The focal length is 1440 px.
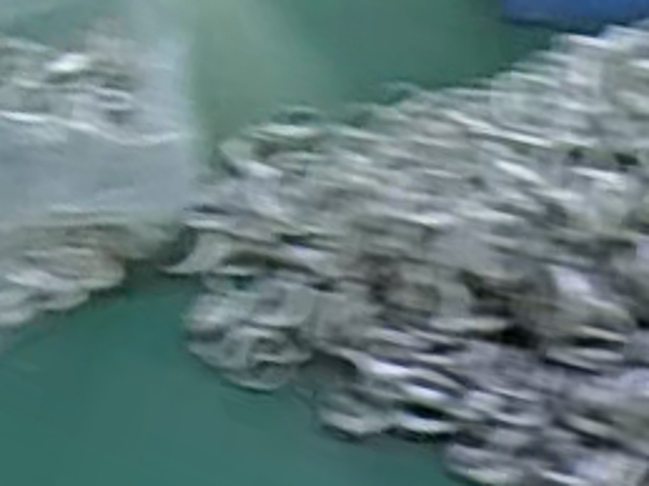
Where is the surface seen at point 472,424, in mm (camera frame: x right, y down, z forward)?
(43, 53, 422)

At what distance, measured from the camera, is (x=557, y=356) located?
0.42 m

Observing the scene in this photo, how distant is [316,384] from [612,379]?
9.2 centimetres

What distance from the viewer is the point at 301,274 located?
18.12 inches

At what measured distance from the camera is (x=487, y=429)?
0.42 metres

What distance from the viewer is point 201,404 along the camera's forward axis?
0.45 metres

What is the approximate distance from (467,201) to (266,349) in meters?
0.08

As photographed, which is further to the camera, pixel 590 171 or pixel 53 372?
pixel 53 372

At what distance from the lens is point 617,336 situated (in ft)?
1.33

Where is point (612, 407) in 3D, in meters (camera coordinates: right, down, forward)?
(0.080, 0.046, 0.404)

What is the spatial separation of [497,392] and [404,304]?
3.9 cm

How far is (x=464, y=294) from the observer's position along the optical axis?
422mm

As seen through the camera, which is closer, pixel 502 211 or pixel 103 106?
pixel 502 211

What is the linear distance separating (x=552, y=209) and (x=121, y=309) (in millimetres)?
156

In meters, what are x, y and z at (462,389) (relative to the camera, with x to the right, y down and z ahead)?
(0.040, 0.043, 0.426)

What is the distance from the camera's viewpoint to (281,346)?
0.45m

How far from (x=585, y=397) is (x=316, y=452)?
81 millimetres

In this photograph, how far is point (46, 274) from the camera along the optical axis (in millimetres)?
467

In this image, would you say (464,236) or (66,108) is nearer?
(464,236)

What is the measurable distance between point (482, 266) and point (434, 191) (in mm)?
27

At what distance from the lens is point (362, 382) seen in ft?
1.44
